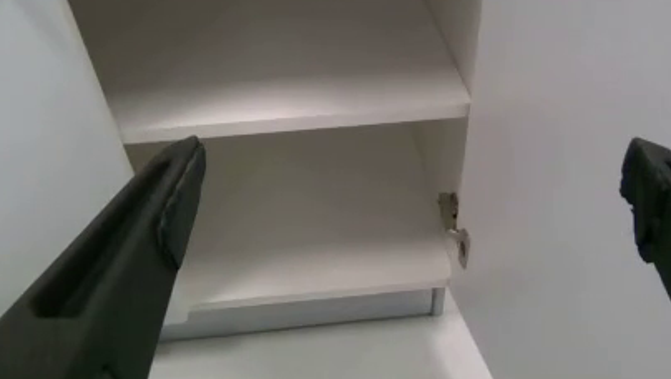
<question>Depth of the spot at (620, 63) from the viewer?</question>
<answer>0.314 meters.</answer>
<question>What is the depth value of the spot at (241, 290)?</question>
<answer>0.729 meters.</answer>
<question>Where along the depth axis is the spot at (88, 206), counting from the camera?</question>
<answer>0.608 meters.</answer>
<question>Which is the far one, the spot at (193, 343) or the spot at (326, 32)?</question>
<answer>The spot at (193, 343).</answer>
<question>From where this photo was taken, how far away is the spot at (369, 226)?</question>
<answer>0.779 meters.</answer>
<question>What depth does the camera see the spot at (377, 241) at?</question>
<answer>0.762 meters.</answer>
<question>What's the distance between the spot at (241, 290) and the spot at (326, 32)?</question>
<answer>0.354 meters.</answer>
